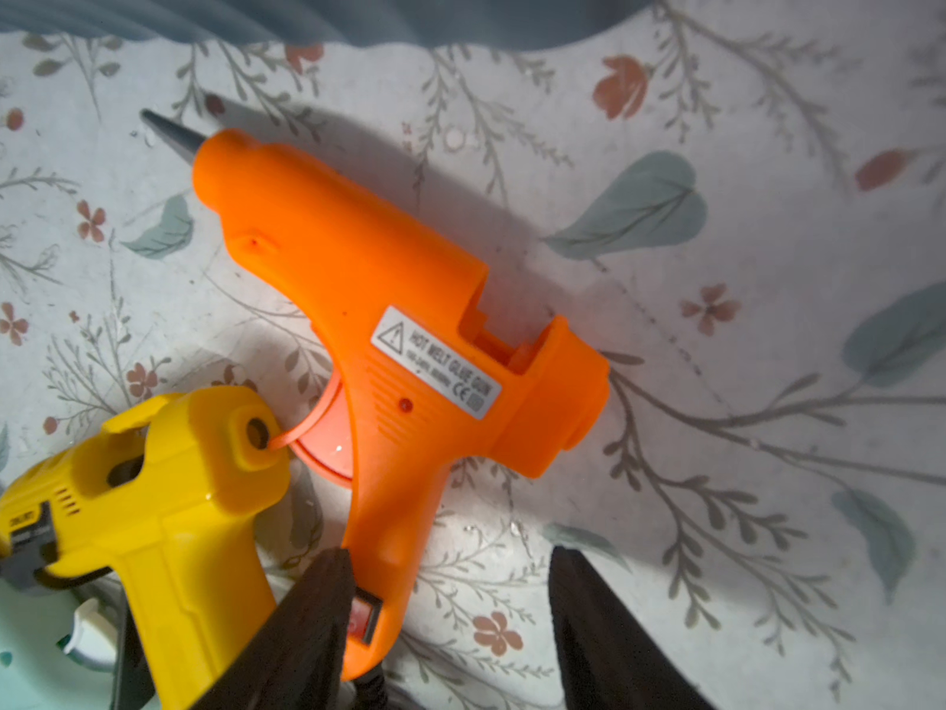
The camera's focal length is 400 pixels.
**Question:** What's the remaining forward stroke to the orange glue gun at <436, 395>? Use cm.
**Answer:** 0.9

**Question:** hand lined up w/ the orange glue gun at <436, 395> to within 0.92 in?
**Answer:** No.

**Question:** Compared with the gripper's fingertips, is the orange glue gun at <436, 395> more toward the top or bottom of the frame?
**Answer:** Top.

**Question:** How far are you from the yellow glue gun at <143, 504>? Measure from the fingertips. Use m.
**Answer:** 0.080

